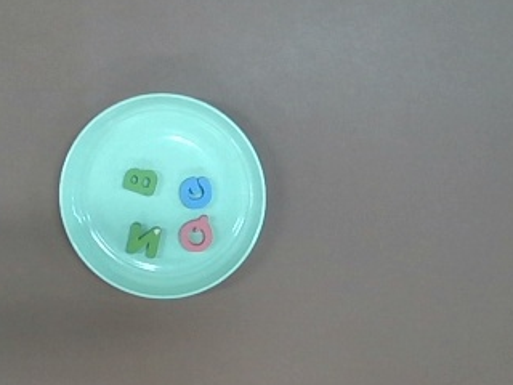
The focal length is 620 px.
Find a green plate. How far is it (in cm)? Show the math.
Pixel: (162, 178)
Edge pixels: (60, 196), (265, 196)
Span in pixels = 265 - 60 = 205 px
Actual span: about 19.7 cm
Depth = focal length * actual span / span in pixels = 620 * 19.7 / 205 = 59.6 cm
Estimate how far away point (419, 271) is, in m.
0.630
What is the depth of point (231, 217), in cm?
61.7
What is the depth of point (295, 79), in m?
0.596
